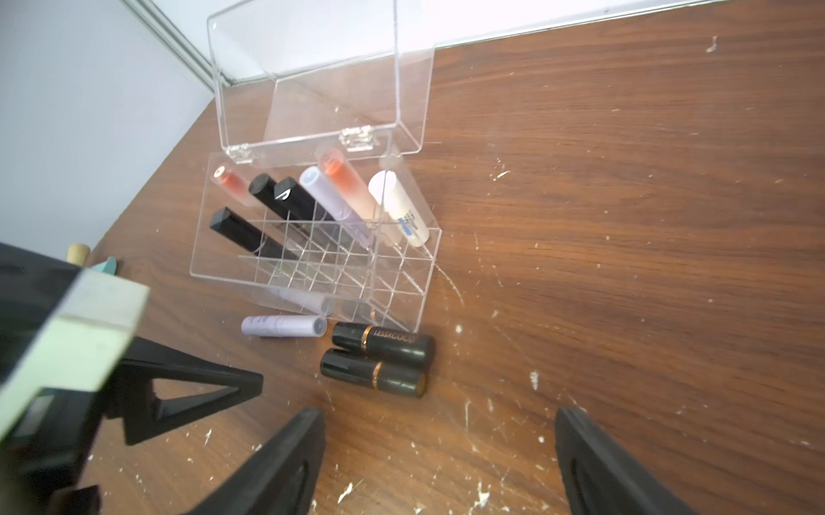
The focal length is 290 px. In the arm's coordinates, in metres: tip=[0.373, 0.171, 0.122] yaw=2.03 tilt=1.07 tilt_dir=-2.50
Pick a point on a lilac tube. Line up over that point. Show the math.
Lilac tube: pixel (282, 326)
Spot straight below the gripper: (480, 439)
Error right in the picture ≈ -0.164 m
Error up in the picture ≈ 0.080 m
Picture right, in the arm's axes = (cos(yaw), sin(yaw)) = (cos(2.03), sin(2.03)) = (-0.443, 0.896)
Picture up, in the arm's axes = (-sin(yaw), cos(yaw)) = (-0.896, -0.443)
Move = error right × picture right + error up × picture up = -0.164 × (-0.443, 0.896) + 0.080 × (-0.896, -0.443) = (0.001, -0.182) m
Target = tip + move = (0.373, 0.171) + (0.001, -0.182) = (0.374, -0.011) m
Distance to move = √(0.001² + (-0.182)²) = 0.182 m
Lined up before the move (within 0.02 m)? 0.182 ≥ 0.02, so no
